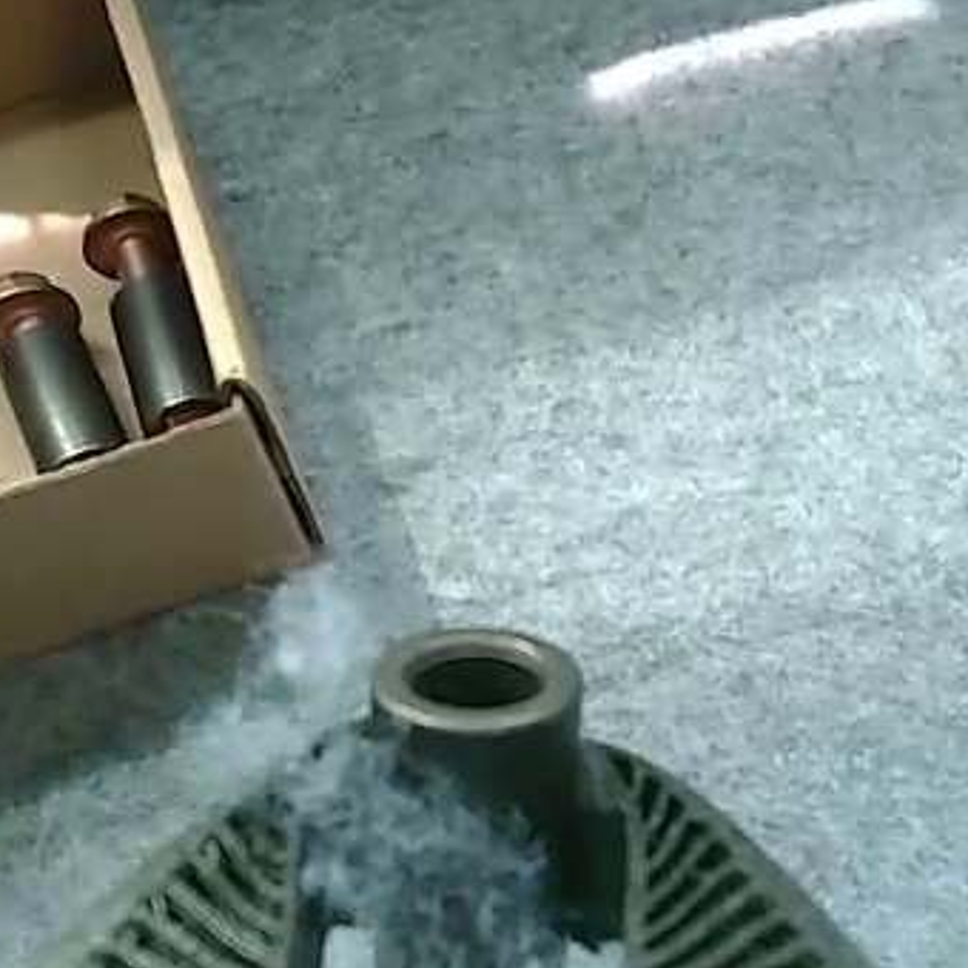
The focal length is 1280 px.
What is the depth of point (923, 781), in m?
0.21
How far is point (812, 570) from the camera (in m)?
0.23
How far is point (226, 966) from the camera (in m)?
0.09
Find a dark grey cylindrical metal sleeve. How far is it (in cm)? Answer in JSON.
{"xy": [64, 408], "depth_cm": 24.0}
